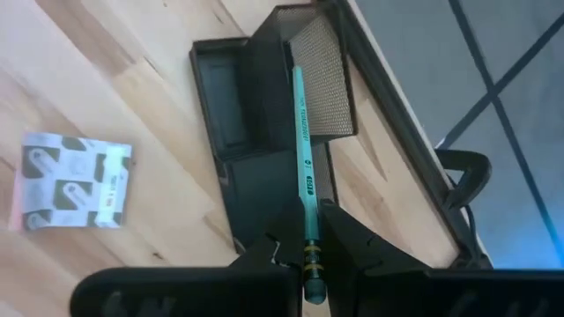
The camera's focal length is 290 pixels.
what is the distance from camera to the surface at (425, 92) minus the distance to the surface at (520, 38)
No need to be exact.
approx. -0.3 m
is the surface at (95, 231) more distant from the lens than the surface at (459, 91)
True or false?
false
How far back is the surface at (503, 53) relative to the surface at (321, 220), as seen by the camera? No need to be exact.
approx. 1.7 m
